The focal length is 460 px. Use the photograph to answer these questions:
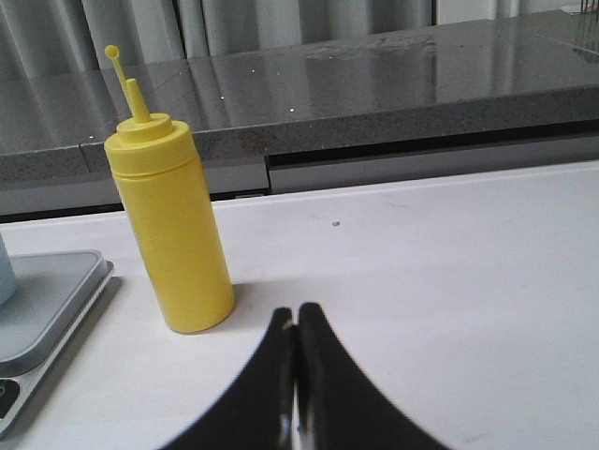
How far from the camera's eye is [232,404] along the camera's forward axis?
7.2cm

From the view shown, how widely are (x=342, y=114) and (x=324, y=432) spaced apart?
497 millimetres

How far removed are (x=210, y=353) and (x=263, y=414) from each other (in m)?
0.30

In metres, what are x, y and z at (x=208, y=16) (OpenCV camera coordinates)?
(-0.210, -0.439, 1.023)

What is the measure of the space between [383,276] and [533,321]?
0.12 m

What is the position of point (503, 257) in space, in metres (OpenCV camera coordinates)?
(0.179, 0.038, 0.412)

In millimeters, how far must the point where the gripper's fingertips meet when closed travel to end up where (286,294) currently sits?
293

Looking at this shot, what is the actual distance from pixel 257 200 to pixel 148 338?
24.5 centimetres

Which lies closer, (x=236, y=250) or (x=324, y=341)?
(x=324, y=341)

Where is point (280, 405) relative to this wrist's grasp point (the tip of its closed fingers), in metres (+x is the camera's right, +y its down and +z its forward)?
(-0.004, -0.002, -0.045)

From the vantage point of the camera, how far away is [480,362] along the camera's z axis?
31.4cm

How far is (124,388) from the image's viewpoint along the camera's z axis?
1.105ft

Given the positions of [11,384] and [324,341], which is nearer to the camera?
[324,341]

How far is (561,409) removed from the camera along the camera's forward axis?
0.28m

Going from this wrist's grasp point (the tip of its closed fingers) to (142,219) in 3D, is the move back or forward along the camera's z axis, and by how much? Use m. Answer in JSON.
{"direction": "forward", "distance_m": 0.209}

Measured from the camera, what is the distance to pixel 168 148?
1.000ft

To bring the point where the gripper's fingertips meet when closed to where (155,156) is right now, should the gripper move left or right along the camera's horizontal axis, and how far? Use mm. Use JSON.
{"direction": "left", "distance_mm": 98}

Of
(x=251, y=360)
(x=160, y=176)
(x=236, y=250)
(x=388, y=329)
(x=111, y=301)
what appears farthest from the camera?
(x=236, y=250)

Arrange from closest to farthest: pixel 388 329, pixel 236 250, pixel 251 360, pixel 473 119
pixel 251 360 → pixel 388 329 → pixel 236 250 → pixel 473 119

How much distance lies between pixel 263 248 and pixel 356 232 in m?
0.10

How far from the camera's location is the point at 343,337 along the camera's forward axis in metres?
0.35

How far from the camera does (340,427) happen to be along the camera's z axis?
0.07 m

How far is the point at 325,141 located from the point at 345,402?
48.6cm

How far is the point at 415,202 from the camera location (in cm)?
52.1

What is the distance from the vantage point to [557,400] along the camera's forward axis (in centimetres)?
28.1

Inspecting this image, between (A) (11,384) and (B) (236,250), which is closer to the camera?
(A) (11,384)

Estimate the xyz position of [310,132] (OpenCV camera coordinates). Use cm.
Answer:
(0.8, -9.7, 54.0)
